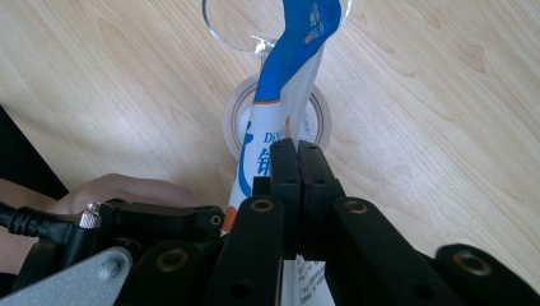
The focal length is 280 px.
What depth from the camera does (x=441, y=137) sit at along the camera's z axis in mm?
294

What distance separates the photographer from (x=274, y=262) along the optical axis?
5.5 centimetres

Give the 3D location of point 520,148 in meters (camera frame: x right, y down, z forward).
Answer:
(0.268, -0.005, 0.294)

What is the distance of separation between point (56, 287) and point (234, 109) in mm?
143

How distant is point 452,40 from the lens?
0.979ft

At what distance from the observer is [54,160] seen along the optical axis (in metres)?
0.29

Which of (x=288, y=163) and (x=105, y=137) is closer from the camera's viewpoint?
(x=288, y=163)

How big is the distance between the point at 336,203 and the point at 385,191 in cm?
24.0

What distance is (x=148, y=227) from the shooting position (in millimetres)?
139

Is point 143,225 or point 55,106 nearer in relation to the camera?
point 143,225

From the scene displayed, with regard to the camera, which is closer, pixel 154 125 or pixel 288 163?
pixel 288 163

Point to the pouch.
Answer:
(287,83)

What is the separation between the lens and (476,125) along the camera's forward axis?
295mm

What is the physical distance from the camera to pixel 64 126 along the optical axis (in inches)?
11.51

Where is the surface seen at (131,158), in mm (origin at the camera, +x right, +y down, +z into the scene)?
(-145, 6, 291)

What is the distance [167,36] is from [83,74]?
0.325 feet

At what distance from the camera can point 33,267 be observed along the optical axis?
3.93 inches

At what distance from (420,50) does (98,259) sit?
33.6 centimetres

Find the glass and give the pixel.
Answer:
(219, 31)
